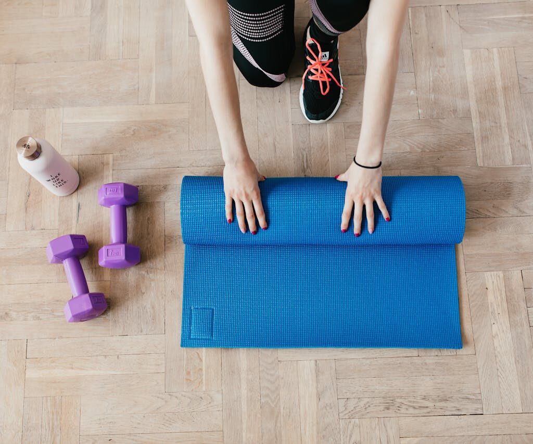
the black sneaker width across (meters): 0.09
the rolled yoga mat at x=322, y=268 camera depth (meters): 1.37
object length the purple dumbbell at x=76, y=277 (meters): 0.19
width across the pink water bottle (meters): 0.07
